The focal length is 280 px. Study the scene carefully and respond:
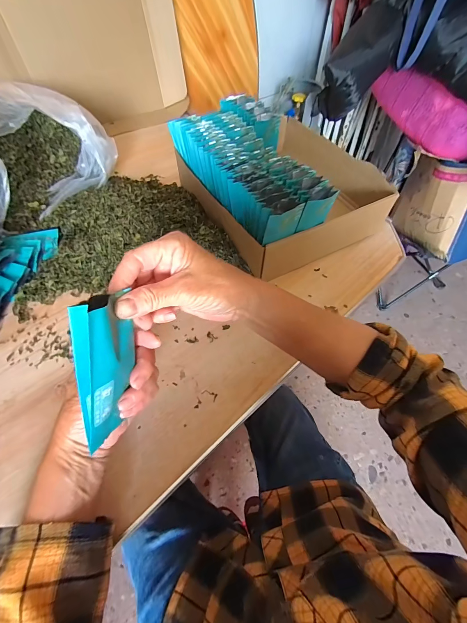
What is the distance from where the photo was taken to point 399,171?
1128 millimetres

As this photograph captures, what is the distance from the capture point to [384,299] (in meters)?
1.348

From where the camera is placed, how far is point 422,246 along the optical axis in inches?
43.66

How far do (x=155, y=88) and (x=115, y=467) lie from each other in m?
0.939

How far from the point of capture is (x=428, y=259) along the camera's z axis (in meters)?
1.148

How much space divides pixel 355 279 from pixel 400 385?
24.4 cm

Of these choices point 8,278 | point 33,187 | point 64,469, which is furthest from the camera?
point 33,187

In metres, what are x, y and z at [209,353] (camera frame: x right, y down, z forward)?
(-0.033, 0.057, 0.385)

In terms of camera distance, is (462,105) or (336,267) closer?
(336,267)

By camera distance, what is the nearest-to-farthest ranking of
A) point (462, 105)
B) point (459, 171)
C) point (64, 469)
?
point (64, 469)
point (462, 105)
point (459, 171)

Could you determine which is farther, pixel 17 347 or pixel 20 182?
pixel 20 182

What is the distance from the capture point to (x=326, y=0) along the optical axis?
1118 millimetres

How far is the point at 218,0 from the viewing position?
2.642 ft

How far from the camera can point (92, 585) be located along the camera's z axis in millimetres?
222

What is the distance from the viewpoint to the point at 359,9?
3.311ft

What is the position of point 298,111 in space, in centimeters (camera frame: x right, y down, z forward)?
(28.5, -88.2, 123.2)

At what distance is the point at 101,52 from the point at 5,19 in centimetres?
19.0

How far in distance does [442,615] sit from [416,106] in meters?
1.109

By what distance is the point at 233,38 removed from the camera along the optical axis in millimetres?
886

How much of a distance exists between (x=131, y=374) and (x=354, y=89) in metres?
1.005

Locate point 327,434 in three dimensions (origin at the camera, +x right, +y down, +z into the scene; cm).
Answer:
(35.2, 46.0, 104.5)

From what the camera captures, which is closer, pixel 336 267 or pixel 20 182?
pixel 336 267

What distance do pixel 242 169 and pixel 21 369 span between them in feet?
1.328
